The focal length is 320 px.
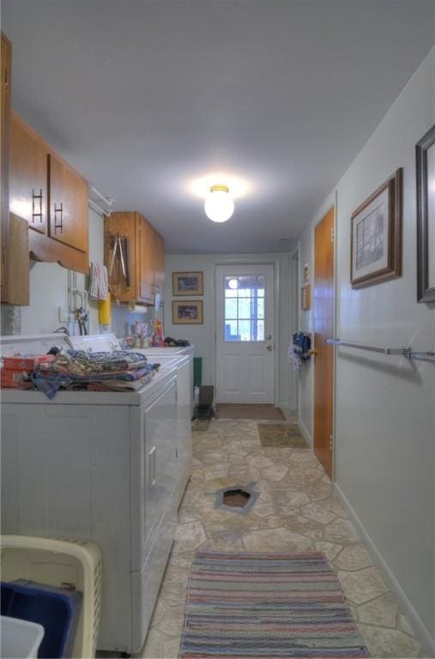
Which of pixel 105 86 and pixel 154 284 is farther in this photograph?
pixel 154 284

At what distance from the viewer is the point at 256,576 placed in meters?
1.55

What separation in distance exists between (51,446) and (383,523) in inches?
60.7

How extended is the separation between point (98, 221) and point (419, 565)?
294 cm

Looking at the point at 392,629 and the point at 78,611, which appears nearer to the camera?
the point at 78,611

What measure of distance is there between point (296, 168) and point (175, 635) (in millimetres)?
2468

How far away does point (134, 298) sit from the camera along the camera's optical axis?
2783 millimetres

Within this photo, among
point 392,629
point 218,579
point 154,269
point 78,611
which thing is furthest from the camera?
point 154,269

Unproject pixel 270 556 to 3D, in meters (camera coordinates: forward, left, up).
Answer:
(1.69, -0.28, -1.20)

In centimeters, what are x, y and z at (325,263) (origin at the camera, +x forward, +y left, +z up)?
(261, -89, 54)

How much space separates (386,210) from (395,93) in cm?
47

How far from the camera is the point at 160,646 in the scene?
120 centimetres

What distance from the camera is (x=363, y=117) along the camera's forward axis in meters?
1.53

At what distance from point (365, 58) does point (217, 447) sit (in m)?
3.00

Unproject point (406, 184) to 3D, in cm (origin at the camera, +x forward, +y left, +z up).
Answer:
(135, -80, 61)

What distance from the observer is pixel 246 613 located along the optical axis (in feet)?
4.46

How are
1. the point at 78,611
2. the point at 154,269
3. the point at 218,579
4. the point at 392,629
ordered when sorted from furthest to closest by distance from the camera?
1. the point at 154,269
2. the point at 218,579
3. the point at 392,629
4. the point at 78,611

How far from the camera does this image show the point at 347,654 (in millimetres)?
1182

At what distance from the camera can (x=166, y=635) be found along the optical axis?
1251 millimetres

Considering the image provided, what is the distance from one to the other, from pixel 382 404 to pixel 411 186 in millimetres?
990

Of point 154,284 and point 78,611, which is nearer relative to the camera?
point 78,611

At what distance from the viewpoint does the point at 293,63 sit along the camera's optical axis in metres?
1.21

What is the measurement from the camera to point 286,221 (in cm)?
318
